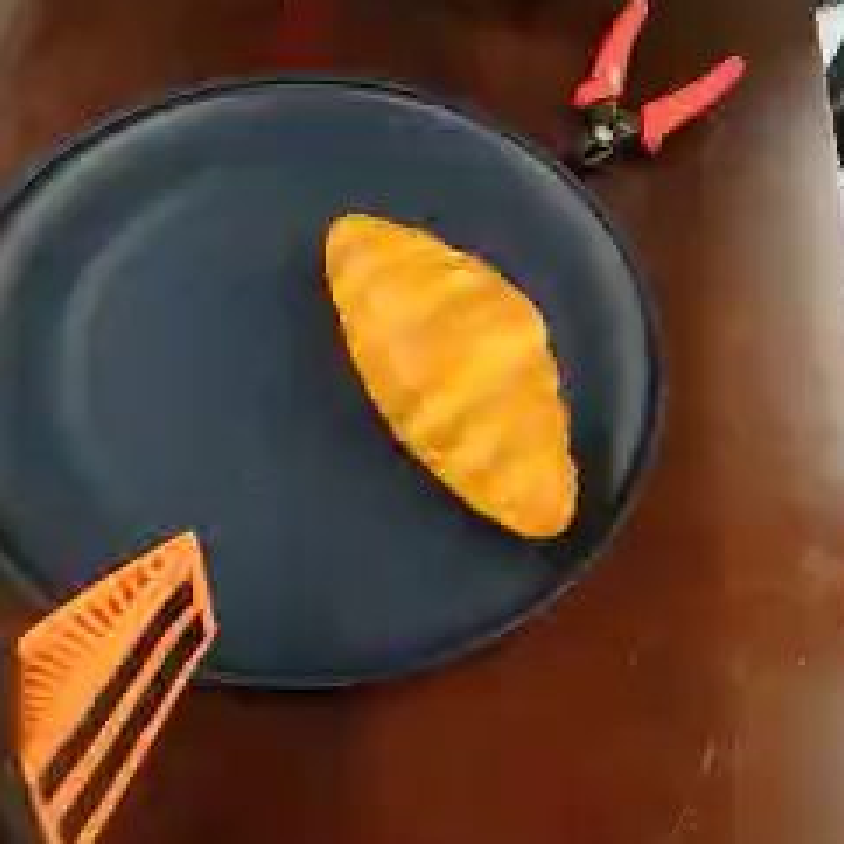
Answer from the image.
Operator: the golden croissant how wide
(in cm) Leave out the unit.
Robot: 6.6
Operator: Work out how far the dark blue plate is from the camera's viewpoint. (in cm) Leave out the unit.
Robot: 31.3
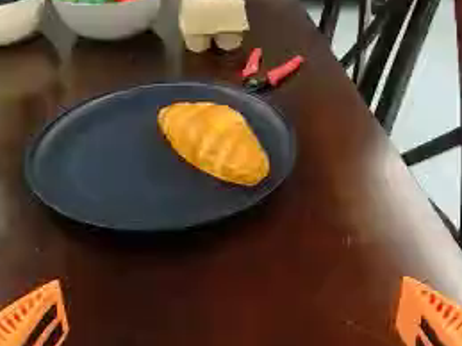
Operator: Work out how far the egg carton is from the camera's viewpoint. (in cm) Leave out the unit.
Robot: 59.2
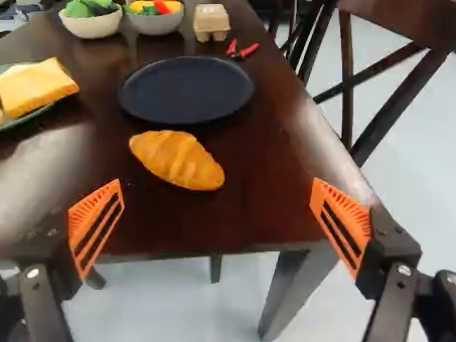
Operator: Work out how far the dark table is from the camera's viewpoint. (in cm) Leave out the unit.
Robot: 27.9
